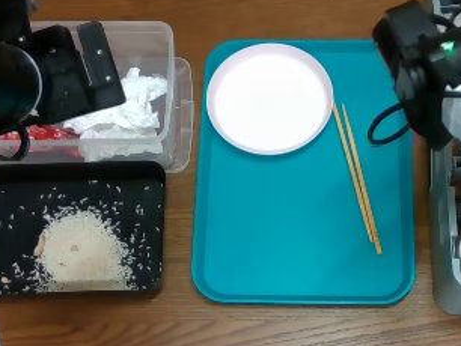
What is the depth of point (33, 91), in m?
0.496
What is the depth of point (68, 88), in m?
0.525
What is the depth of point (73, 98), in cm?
52.6
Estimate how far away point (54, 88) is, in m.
0.526
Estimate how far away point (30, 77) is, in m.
0.489
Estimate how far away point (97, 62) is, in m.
0.541
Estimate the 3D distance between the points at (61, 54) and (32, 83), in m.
0.042
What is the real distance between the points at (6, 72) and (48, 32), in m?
0.080
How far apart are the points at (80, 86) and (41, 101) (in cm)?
3.1
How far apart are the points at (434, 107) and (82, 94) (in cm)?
29.5
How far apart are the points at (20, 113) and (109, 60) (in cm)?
8.3
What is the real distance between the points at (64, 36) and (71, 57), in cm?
1.6
